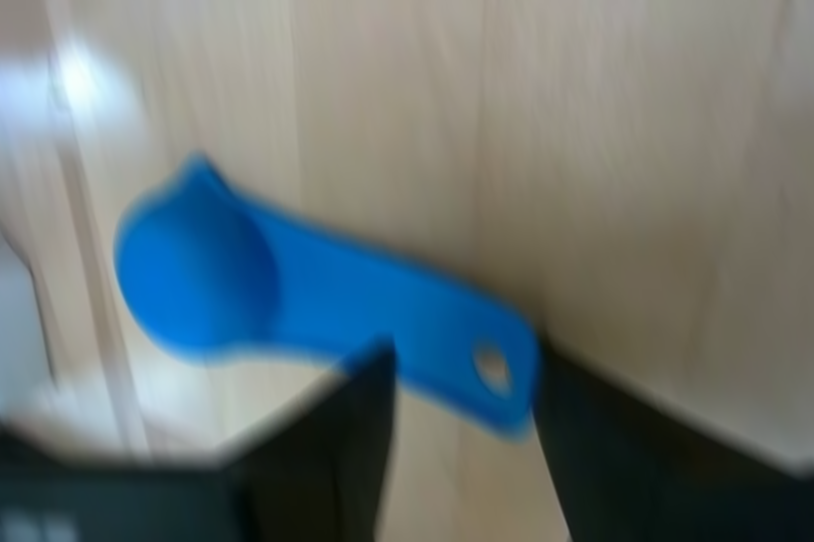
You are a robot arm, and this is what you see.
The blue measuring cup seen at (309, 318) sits 45 mm from the gripper's fingertips.
